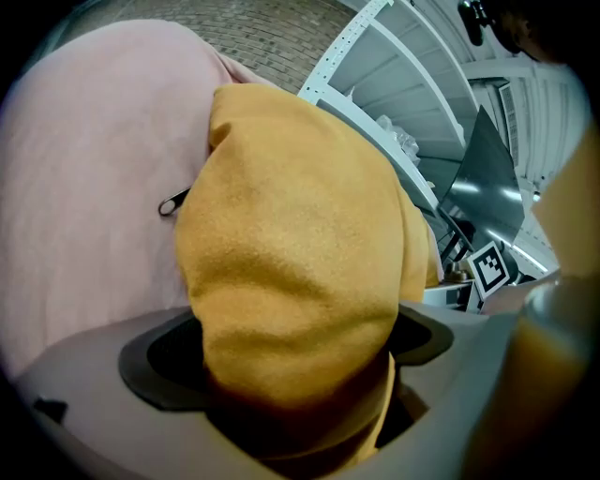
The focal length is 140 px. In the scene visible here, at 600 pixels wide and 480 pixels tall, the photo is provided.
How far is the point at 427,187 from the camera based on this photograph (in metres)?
0.481

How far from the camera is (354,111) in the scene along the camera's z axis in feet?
1.001

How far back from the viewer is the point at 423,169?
39.66 inches

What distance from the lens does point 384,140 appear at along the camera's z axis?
1.178ft

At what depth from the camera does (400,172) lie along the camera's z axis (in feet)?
1.473

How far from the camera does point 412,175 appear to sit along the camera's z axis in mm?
437

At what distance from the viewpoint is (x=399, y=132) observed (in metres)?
0.403

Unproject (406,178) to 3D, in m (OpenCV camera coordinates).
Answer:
(0.428, -0.241, 0.467)

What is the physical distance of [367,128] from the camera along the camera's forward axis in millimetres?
335

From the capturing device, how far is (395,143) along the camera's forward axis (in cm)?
36.9
